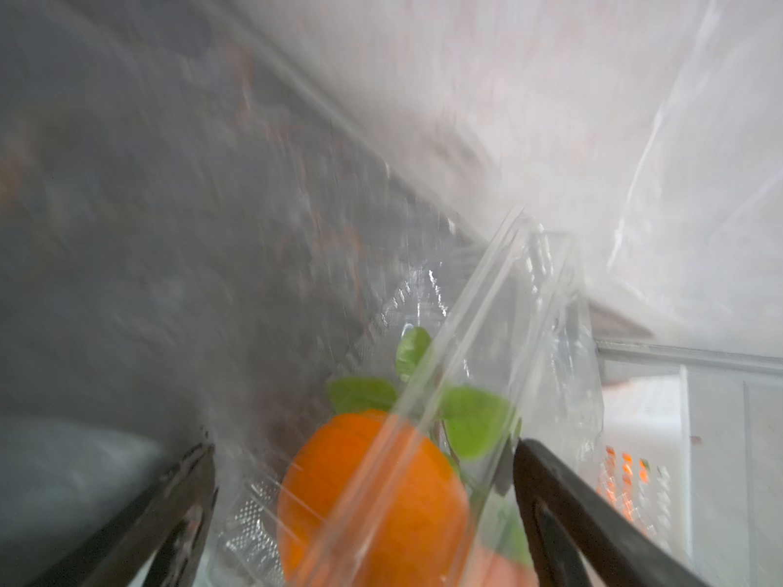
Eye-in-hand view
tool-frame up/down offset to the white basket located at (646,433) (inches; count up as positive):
-7.0
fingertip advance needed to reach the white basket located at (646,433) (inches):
6.2
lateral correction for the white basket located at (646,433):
right
